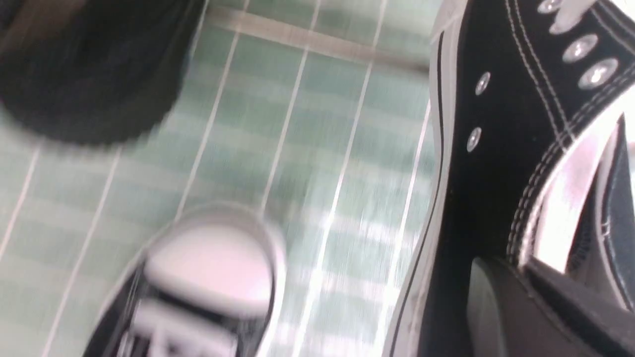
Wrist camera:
Prompt: distance camera the surface at [157, 343]
Response: Approximately 22.8 cm.

Prompt: Which of the surface at [357, 295] or the surface at [553, 293] is the shorter distance from the camera?
Response: The surface at [553, 293].

Prompt: Q: distance between the surface at [357, 295] and the surface at [311, 179]?
Response: Approximately 8.2 cm.

Prompt: The surface at [317, 127] — depth?
Response: Approximately 30.6 cm.

